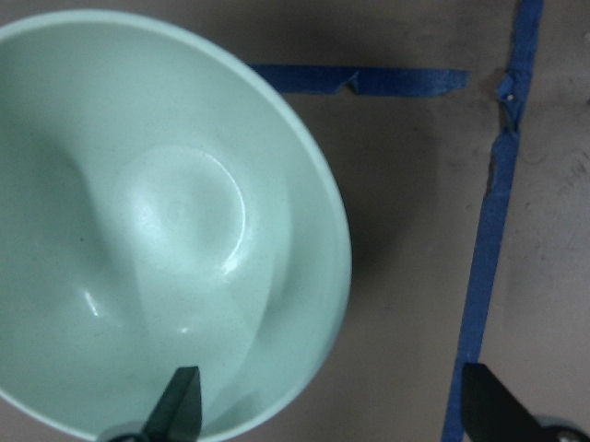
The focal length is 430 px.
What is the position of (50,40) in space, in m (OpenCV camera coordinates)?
(-0.066, -0.047, 0.112)

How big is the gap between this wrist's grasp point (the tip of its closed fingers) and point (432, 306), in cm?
5.5

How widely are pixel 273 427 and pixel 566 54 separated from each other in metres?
0.200

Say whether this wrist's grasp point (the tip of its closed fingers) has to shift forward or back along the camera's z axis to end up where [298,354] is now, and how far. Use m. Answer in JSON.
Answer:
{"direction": "back", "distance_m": 0.024}

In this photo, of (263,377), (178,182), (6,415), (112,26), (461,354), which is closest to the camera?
(112,26)

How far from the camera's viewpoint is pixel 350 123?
0.530ft

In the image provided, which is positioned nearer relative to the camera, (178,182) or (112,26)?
(112,26)

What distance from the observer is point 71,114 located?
145 mm

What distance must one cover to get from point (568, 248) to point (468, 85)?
0.077 m

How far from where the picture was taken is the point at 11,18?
0.160m

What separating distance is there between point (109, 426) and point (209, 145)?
105 mm

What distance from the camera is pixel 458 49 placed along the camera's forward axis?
0.151 meters

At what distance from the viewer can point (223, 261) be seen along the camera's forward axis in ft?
0.566

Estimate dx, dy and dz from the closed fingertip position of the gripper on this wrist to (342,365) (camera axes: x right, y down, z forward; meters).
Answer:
(0.008, 0.006, 0.033)

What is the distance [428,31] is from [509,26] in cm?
2.8

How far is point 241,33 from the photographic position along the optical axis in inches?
6.10

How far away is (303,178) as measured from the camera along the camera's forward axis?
12.5 centimetres

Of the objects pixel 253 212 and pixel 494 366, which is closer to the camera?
pixel 253 212

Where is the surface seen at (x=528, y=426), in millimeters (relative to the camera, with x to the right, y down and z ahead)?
(59, 54, 110)

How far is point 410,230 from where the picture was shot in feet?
0.564

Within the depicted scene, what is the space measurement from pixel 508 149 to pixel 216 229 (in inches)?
4.57

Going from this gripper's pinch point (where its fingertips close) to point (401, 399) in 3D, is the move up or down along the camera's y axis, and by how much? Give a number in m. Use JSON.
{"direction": "down", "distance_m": 0.023}

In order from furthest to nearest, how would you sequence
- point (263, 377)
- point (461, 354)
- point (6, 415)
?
point (6, 415) > point (461, 354) > point (263, 377)

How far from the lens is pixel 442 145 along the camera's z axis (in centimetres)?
16.1

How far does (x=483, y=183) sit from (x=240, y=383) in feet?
0.386

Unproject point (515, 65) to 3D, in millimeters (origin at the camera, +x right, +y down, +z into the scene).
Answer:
(77, -54, 152)
